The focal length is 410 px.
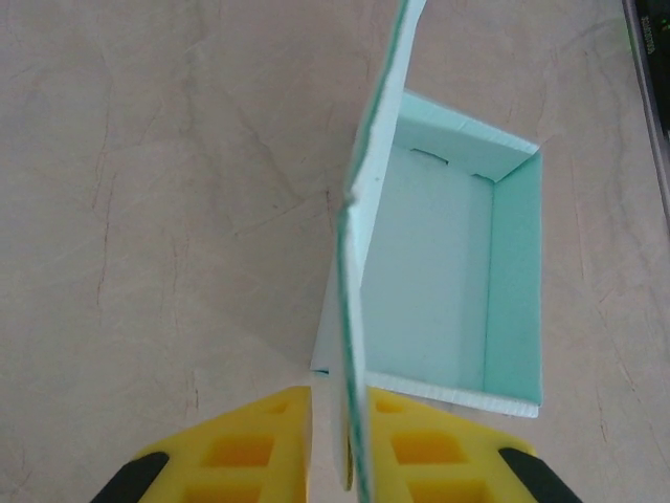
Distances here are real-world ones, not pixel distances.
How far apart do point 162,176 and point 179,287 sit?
58mm

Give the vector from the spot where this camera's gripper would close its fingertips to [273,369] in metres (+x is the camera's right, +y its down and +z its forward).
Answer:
(-0.027, 0.021, 0.105)

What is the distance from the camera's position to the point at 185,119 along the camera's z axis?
0.725 feet

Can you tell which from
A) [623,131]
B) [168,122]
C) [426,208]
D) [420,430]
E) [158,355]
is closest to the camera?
[420,430]

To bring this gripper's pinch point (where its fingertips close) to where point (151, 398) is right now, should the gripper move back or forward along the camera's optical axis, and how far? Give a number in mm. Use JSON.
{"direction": "forward", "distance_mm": 86}

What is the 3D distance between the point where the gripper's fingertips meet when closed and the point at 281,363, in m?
0.112

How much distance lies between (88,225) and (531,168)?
240 millimetres

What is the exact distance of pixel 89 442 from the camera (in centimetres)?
16.7

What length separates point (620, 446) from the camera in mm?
247

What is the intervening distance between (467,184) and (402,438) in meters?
0.224

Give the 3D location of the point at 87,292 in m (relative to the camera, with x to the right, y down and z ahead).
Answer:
(-0.108, 0.018, 0.183)

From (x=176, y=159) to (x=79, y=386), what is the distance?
0.378ft

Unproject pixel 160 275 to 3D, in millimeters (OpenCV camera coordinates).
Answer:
(-80, 10, 194)

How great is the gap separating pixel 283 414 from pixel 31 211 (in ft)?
0.570

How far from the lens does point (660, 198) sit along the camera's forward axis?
0.327 m

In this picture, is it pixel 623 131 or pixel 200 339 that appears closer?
pixel 200 339

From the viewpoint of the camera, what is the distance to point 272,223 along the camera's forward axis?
21.9 centimetres

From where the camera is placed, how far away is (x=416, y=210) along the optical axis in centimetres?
24.7

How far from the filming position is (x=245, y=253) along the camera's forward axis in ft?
0.689

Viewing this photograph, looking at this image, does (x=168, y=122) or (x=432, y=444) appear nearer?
(x=432, y=444)

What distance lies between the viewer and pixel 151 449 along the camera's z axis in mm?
65

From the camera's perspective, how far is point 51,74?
205 millimetres

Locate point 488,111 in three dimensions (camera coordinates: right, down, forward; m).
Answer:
(0.115, -0.102, 0.295)

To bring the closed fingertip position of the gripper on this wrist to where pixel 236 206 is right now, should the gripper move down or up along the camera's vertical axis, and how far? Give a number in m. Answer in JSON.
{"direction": "up", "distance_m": 0.059}

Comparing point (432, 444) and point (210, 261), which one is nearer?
point (432, 444)

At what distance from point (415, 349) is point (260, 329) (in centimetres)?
8.4

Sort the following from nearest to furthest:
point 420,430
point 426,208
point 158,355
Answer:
point 420,430, point 158,355, point 426,208
